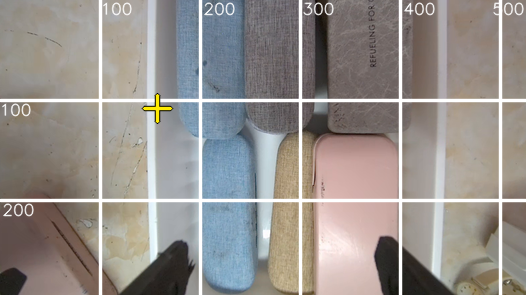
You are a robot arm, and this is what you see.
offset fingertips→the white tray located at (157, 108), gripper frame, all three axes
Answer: 0.112 meters to the left, then 0.015 meters up, then 0.128 meters forward.
